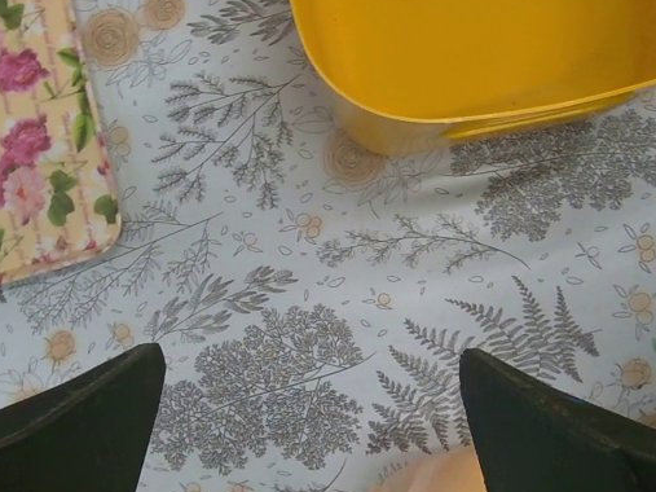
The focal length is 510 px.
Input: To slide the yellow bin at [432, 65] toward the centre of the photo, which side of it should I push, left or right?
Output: Right
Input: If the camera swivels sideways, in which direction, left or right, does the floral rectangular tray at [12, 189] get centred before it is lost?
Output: Left
